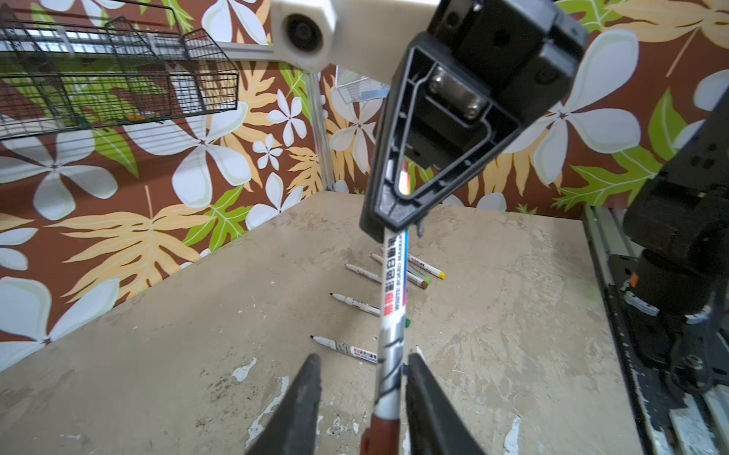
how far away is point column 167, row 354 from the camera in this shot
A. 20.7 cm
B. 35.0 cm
B

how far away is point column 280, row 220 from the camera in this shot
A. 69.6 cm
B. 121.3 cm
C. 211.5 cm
A

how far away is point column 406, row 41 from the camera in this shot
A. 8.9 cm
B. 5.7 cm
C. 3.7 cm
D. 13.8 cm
D

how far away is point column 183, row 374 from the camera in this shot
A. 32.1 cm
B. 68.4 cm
A

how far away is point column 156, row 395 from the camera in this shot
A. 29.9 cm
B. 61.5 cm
A

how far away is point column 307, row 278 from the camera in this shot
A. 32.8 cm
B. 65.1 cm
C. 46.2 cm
C

